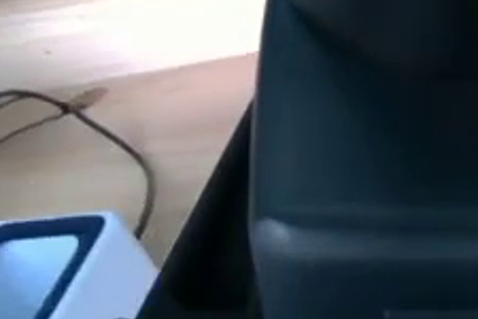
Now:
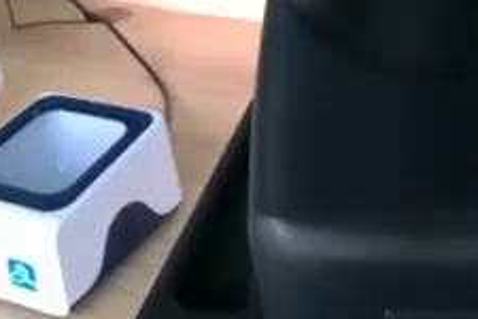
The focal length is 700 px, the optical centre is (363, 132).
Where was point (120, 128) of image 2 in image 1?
[72, 243]
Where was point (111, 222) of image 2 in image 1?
out of view
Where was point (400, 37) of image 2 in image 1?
on the gripper
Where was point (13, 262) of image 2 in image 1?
out of view
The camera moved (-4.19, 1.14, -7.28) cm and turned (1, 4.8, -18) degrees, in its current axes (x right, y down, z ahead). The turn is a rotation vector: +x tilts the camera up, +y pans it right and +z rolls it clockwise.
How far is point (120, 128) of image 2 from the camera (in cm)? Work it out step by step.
Same point in image 1: (72, 243)
Lens distortion: small
With the camera's turn undone = (72, 243) rotated by (-1, -4.8, 18) degrees = (-22, 151)
Shift in x = -22 − 120 = -142 px
Pixels from centre = -22 − 363 = -385 px
Depth = (focal length × move right − pixels from centre × move ahead) ÷ shift = (700 × (-4.19) − (-385) × (-7.28)) ÷ (-142) = (-2933 − 2802.8) ÷ (-142) = -5735.8 ÷ (-142) = 40.4 cm
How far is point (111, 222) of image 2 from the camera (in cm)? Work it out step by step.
Same point in image 1: out of view, so can't triangulate
Depth ≈ 37.6 cm
